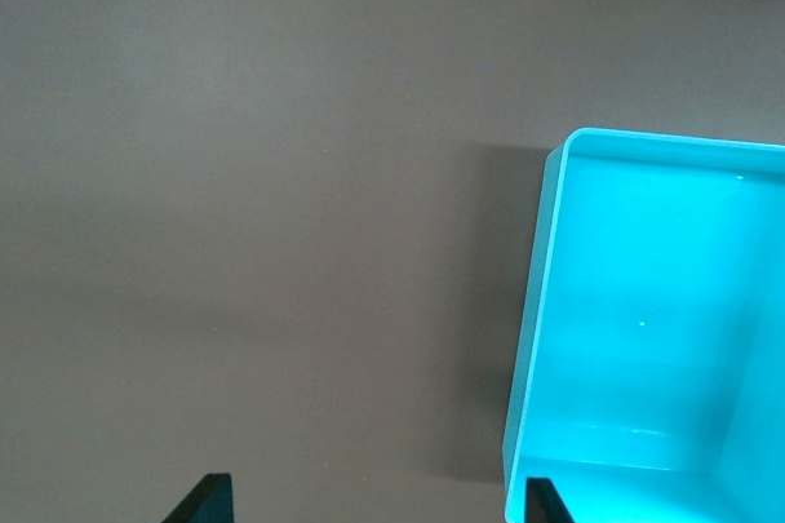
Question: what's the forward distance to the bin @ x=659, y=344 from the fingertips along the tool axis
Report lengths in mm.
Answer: That'd be 305 mm.

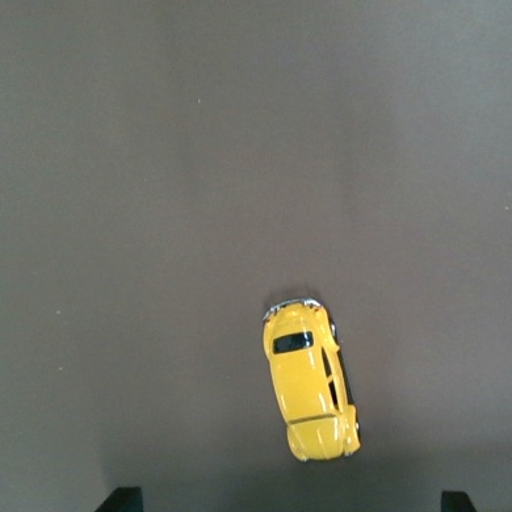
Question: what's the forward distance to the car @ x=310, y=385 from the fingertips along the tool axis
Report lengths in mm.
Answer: That'd be 151 mm.

